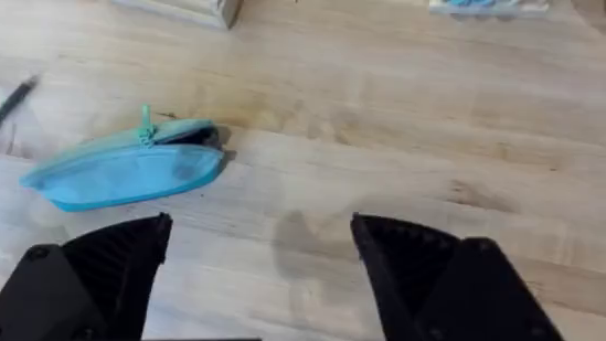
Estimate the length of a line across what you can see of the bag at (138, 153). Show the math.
True size: about 22.2 cm
Edges: (20, 180), (214, 137)
Size in the image = sqrt((214 - 20)^2 + (180 - 137)^2) = 199 px
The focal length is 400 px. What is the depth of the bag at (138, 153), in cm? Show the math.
Distance from the camera = focal length * true size / size in the image = 400 * 22.2 / 199 = 44.6 cm
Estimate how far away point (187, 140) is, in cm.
43.6
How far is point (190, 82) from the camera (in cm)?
52.3
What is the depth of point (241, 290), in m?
0.49
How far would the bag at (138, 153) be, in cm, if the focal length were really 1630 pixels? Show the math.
Distance from the camera = focal length * true size / size in the image = 1630 * 22.2 / 199 = 181.8 cm
